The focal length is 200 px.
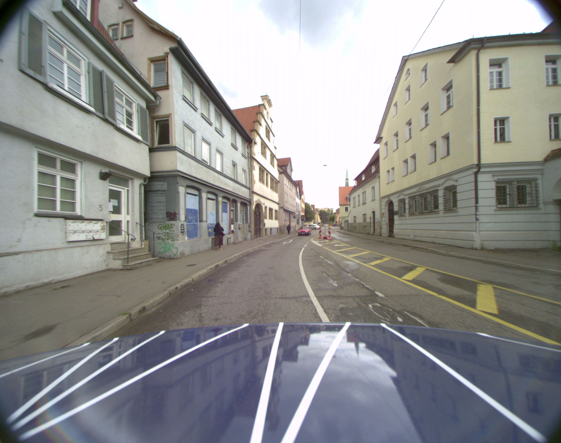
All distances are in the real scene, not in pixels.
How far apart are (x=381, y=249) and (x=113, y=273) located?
13.8 meters

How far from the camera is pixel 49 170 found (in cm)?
518

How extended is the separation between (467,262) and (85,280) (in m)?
14.1

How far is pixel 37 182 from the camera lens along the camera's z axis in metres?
4.97

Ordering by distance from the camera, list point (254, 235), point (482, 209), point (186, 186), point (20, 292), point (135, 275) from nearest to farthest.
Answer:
point (20, 292)
point (135, 275)
point (186, 186)
point (482, 209)
point (254, 235)

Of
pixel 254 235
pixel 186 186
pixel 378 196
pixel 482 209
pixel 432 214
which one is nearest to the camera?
pixel 186 186

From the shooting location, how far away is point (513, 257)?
897cm

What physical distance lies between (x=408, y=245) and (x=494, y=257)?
4624 millimetres

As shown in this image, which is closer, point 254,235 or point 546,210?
point 546,210

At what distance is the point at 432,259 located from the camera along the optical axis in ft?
30.0

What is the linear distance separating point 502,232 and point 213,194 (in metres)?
16.0

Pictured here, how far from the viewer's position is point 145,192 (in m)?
9.08

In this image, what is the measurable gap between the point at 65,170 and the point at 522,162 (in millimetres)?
19073

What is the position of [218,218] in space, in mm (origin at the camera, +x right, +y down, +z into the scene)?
(-3914, -166, 12615)

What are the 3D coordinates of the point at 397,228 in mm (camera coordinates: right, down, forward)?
(11295, 654, 18979)

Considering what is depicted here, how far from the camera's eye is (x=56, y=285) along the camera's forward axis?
510 cm

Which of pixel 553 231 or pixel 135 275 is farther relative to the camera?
pixel 553 231

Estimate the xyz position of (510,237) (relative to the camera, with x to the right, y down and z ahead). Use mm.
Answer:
(12008, 812, 10218)

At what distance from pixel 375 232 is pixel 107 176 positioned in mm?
25728

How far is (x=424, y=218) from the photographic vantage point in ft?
48.6

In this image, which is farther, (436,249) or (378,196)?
(378,196)

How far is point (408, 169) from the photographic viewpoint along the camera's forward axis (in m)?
17.3

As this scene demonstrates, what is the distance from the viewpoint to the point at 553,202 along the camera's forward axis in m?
9.80
